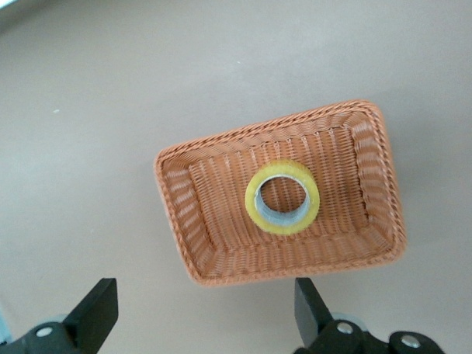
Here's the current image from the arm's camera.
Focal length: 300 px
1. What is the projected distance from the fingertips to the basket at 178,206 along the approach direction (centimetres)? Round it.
approx. 34 centimeters
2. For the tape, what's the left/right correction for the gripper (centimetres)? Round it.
11 centimeters to the right
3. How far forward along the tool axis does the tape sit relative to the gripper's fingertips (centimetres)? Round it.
approx. 35 centimeters
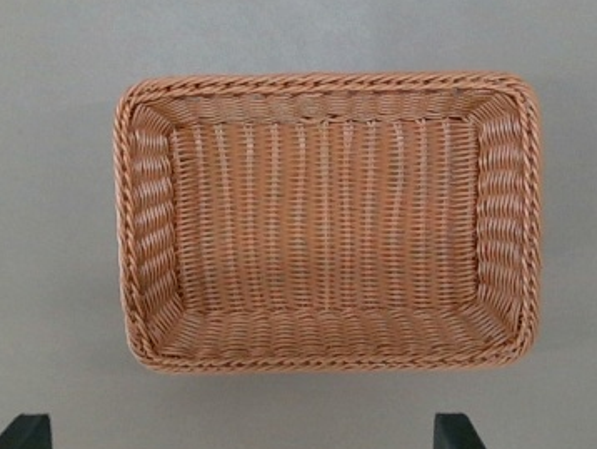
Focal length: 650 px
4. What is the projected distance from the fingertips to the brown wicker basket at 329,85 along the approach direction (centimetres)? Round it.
approx. 36 centimeters
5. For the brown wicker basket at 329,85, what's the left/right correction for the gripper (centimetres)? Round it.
4 centimeters to the right
